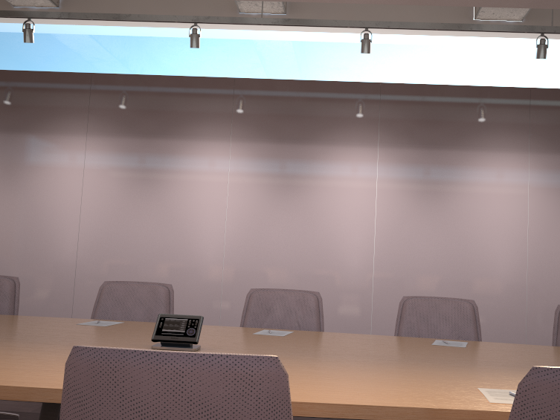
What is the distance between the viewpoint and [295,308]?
4168 millimetres

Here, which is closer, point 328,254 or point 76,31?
point 328,254

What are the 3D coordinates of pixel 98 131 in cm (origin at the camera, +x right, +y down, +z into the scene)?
(-194, -84, 715)

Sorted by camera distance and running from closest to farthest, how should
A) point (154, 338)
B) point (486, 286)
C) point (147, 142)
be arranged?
1. point (154, 338)
2. point (486, 286)
3. point (147, 142)

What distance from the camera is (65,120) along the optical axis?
283 inches

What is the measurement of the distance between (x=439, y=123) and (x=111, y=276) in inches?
149

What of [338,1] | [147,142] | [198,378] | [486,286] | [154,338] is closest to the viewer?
[198,378]

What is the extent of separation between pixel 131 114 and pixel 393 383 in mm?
5530

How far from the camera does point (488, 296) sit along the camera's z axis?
6609mm

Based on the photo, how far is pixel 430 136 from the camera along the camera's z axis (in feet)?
22.3

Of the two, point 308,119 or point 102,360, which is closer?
point 102,360

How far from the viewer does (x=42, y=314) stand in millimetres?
7056

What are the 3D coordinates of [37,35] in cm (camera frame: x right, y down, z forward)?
(-277, -200, 766)

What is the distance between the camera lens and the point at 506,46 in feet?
23.3

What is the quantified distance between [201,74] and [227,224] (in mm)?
1778

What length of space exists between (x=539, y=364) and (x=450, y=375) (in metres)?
0.62

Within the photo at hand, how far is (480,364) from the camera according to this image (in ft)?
8.96

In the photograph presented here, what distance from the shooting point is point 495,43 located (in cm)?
712

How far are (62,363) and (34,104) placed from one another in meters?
5.49

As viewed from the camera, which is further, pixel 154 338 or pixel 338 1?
pixel 338 1

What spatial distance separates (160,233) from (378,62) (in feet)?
9.91

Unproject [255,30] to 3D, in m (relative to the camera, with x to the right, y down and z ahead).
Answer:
(-0.28, -2.02, 7.41)

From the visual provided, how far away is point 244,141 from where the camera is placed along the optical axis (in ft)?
22.9
